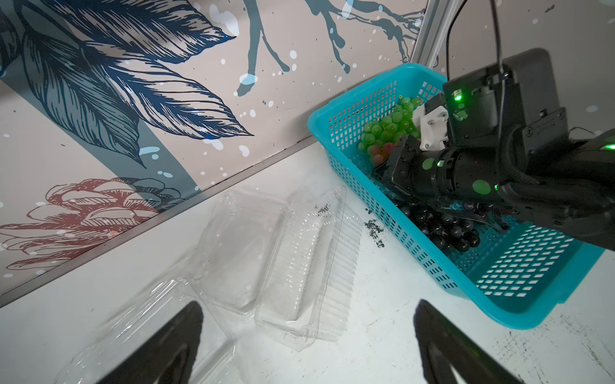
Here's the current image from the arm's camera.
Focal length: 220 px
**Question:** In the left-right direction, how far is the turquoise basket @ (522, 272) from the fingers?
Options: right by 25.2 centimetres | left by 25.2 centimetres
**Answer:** right by 25.2 centimetres

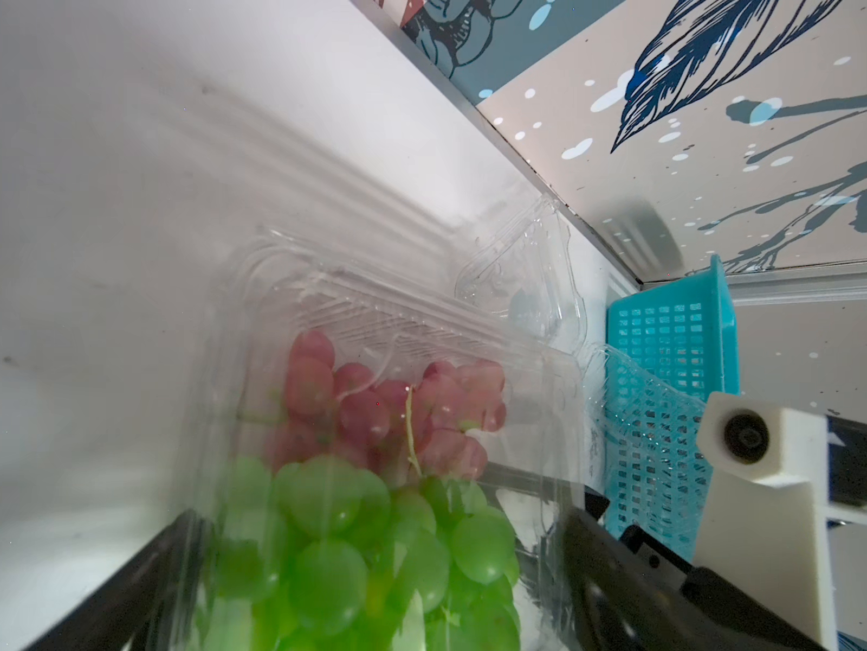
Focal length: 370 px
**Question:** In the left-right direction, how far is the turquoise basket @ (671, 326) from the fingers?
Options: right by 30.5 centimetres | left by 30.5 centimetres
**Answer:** right by 30.5 centimetres

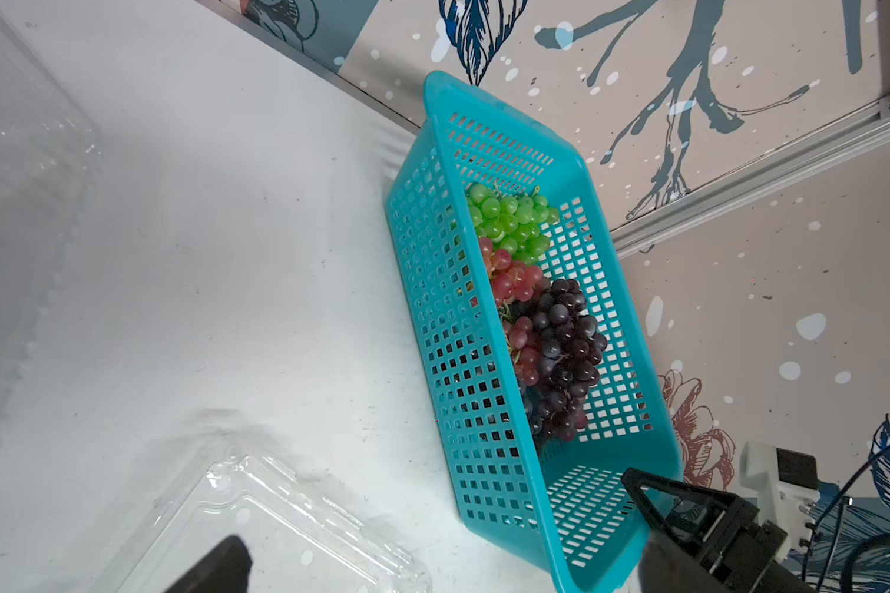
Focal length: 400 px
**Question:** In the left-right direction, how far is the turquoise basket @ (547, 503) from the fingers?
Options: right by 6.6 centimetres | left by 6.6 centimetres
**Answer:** right by 6.6 centimetres

